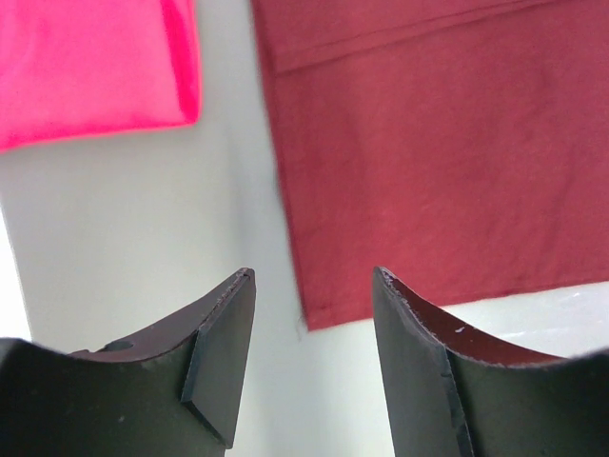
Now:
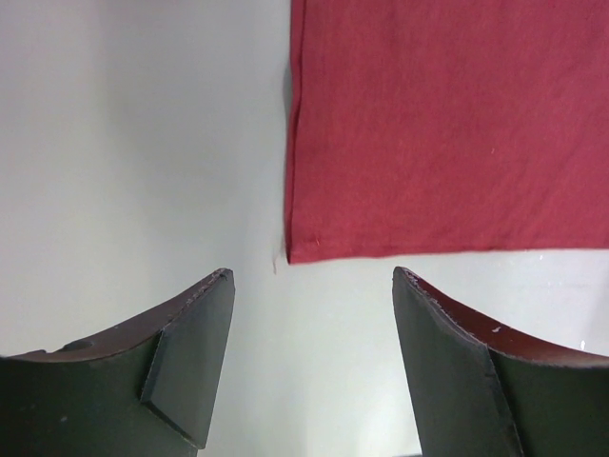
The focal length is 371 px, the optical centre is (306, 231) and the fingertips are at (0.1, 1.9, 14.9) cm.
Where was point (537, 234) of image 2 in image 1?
[559, 271]
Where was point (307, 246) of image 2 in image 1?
[321, 313]
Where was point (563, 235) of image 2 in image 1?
[594, 267]
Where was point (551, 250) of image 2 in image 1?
[583, 286]
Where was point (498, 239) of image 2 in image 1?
[513, 282]
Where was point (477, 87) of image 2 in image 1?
[442, 151]
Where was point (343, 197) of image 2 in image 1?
[345, 267]
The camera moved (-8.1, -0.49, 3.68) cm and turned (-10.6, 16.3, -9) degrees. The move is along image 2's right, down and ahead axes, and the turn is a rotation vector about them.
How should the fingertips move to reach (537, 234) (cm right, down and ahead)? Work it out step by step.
Same point in image 1: (559, 271)
Lens distortion: small
Corrected for the turn = (559, 271) rotated by (10.6, -16.3, 9) degrees = (422, 227)
Shift in x = 422 − 537 = -115 px
Pixels from centre = 422 − 306 = 116 px
Depth = (focal length × move right − pixels from centre × move ahead) ÷ shift = (371 × (-8.1) − 116 × 3.68) ÷ (-115) = (-3005.1 − 426.88) ÷ (-115) = -3431.98 ÷ (-115) = 29.8 cm
Right of the camera ≈ 18.8 cm
Down from the camera ≈ 0.2 cm
From the fingertips = (right, down, depth) − fingertips = (18.8, 0.2, 29.8) − (0.1, 1.9, 14.9) = (18.7, -1.7, 14.9) cm
If I closed now, would that point be between the fingertips? no
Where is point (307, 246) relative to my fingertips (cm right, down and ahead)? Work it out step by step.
Same point in image 1: (321, 313)
Lens distortion: small
Corrected for the turn = (321, 313) rotated by (10.6, -16.3, 9) degrees = (207, 237)
Shift in x = 207 − 307 = -100 px
Pixels from centre = 207 − 306 = -99 px
Depth = (focal length × move right − pixels from centre × move ahead) ÷ shift = (371 × (-8.1) − (-99) × 3.68) ÷ (-100) = (-3005.1 − (-364.32)) ÷ (-100) = -2640.78 ÷ (-100) = 26.4 cm
Right of the camera = (x − centre x) × depth ÷ focal length = (307 − 306) × 26.4 ÷ 371 = 0.1 cm
Down from the camera = (y − centre y) × depth ÷ focal length = (246 − 231) × 26.4 ÷ 371 = 1.1 cm
From the fingertips = (right, down, depth) − fingertips = (0.1, 1.1, 26.4) − (0.1, 1.9, 14.9) = (0.0, -0.8, 11.5) cm
If I closed now, would that point be between the fingertips? no
